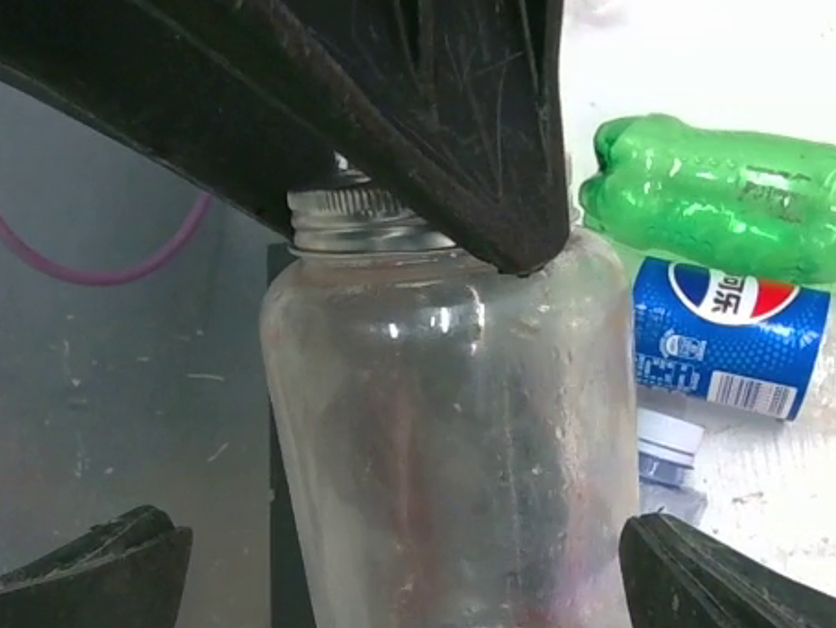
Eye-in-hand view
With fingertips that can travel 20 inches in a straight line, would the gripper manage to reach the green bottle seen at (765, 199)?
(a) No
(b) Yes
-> (b)
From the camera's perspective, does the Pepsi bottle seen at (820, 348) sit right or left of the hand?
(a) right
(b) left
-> (a)
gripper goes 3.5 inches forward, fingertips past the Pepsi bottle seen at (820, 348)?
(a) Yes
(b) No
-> (b)
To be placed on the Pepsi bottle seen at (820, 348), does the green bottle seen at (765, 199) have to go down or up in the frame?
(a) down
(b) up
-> (a)
